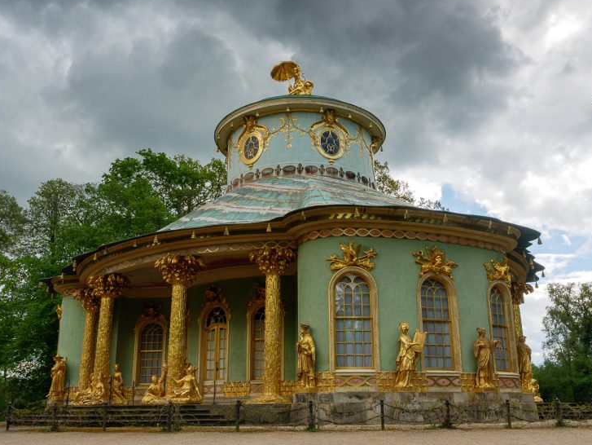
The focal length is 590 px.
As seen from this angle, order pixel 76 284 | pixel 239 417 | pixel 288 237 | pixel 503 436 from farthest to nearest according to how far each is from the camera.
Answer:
1. pixel 76 284
2. pixel 288 237
3. pixel 239 417
4. pixel 503 436

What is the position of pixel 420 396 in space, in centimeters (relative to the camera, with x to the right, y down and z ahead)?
(309, 430, 1439)

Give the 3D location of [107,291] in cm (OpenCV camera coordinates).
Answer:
(-615, 224, 1917)

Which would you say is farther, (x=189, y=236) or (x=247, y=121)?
(x=247, y=121)

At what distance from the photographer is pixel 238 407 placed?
524 inches

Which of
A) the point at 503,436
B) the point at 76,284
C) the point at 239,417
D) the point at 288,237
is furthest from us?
the point at 76,284

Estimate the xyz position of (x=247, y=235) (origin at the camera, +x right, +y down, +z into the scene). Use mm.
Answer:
(-1379, 359, 16659)

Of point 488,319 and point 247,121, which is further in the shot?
point 247,121

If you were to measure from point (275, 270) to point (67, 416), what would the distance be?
688cm

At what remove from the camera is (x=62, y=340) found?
74.8ft

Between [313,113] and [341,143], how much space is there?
62.7 inches

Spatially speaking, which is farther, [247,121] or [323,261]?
[247,121]

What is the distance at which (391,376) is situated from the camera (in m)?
14.5

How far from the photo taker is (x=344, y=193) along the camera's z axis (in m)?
19.5

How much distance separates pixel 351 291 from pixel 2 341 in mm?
18688

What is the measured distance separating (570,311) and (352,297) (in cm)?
2481

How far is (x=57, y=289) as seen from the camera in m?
23.4

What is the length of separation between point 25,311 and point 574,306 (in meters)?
30.0

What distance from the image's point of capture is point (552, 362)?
33.9 metres

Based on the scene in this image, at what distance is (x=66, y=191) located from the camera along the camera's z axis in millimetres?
31611

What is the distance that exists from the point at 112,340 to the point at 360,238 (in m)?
10.7

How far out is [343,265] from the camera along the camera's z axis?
15.2 metres

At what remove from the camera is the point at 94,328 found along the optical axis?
69.4 feet
